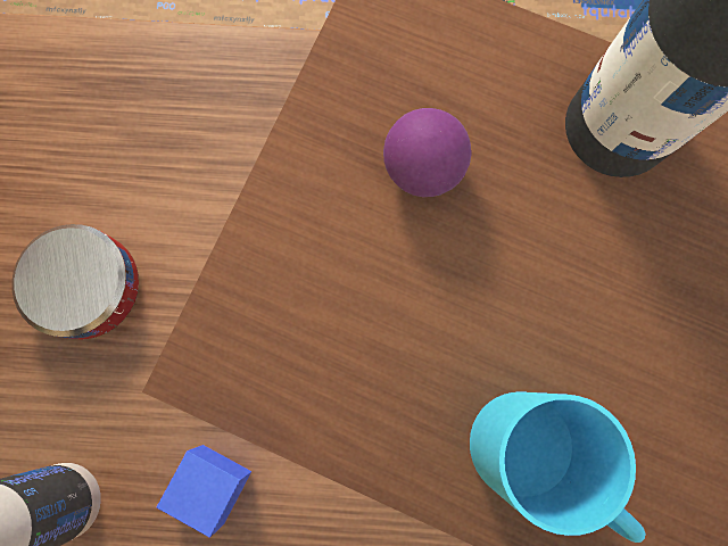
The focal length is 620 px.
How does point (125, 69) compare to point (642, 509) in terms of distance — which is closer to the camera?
point (642, 509)

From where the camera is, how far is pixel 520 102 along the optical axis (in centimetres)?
51.4

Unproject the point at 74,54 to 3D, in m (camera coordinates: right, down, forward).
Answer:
(-0.246, -0.186, 0.526)

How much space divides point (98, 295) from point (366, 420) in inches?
8.65

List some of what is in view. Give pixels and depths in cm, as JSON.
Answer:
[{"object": "block", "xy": [204, 489], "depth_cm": 42.2}, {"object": "can", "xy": [74, 282], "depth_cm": 45.6}, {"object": "ball", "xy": [427, 152], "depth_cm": 44.0}, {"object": "mug", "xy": [557, 462], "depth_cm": 46.0}]

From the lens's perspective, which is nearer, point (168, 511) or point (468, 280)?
point (168, 511)

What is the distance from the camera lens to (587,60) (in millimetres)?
520

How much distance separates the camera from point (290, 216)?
49.9 centimetres

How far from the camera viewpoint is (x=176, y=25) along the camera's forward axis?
53.0 cm

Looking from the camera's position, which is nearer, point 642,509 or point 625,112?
point 625,112

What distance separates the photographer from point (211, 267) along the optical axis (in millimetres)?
492

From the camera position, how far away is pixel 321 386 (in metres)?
0.475

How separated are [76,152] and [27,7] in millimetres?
1191

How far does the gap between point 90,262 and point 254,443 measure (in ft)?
0.597

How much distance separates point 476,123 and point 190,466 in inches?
13.54

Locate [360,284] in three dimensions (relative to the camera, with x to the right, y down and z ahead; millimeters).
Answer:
(-3, 9, 489)

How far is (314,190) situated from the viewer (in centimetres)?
50.3

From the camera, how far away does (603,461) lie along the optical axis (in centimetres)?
39.9
